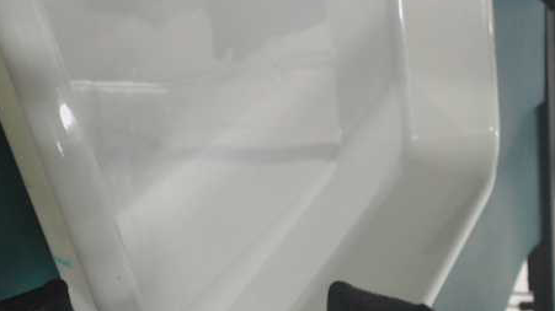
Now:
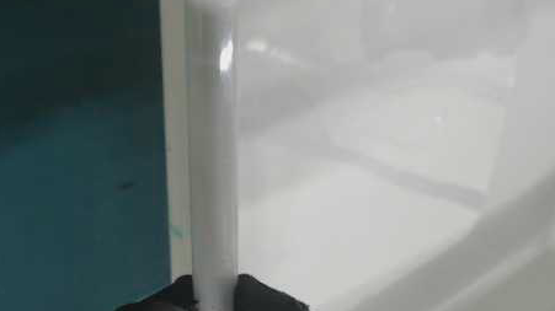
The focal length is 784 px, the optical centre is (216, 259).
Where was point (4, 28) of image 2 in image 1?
out of view
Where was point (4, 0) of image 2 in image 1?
out of view
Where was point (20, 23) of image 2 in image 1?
out of view
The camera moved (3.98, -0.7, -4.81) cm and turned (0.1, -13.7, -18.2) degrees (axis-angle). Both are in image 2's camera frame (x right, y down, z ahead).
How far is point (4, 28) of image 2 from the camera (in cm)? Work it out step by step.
In image 1: out of view, so can't triangulate
Depth ≈ 18.5 cm
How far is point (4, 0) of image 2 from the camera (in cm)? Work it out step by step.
In image 1: out of view, so can't triangulate
Depth ≈ 18.2 cm
